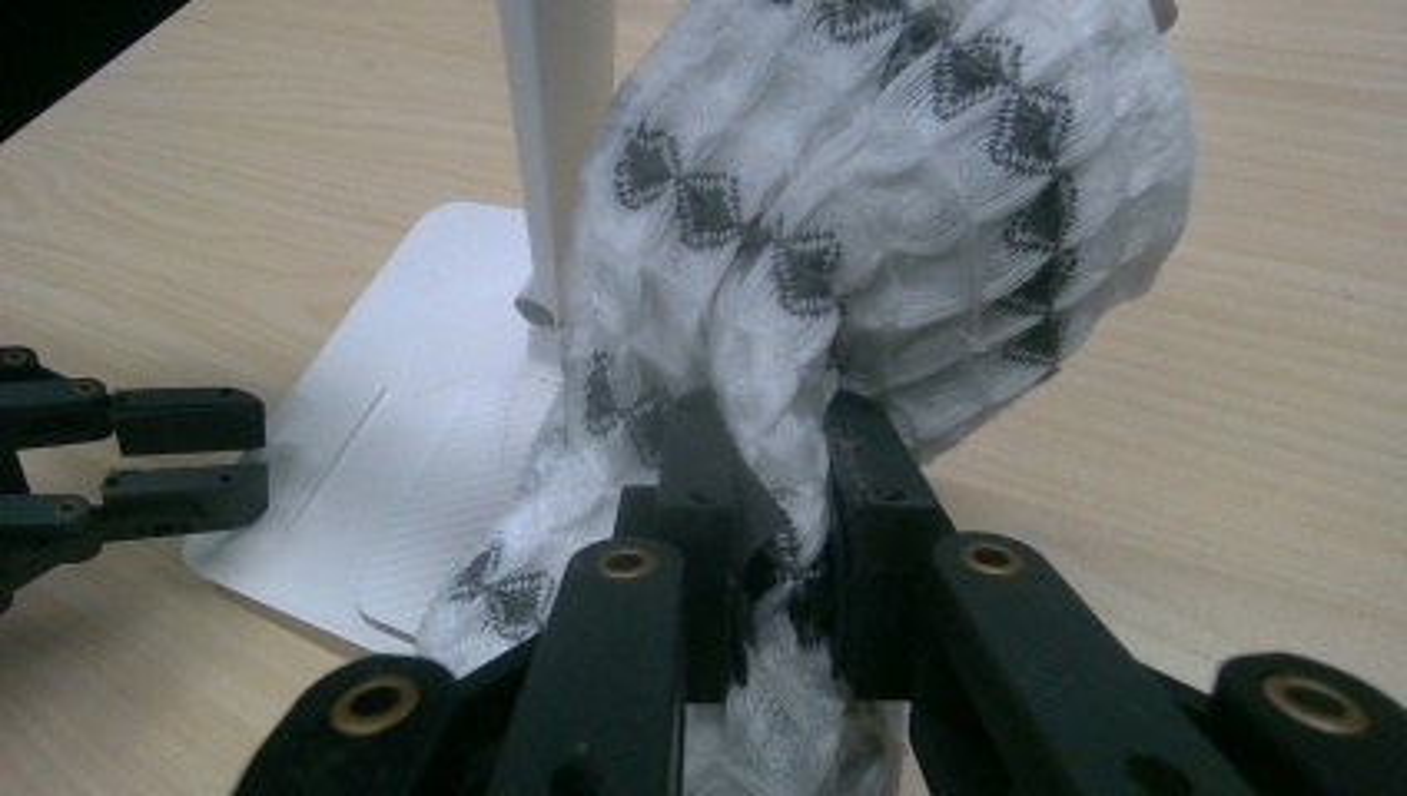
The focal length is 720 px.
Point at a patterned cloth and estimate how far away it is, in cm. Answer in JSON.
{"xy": [887, 174], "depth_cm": 7.7}
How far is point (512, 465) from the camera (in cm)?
22.2
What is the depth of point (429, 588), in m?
0.20
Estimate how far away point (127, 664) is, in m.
0.23
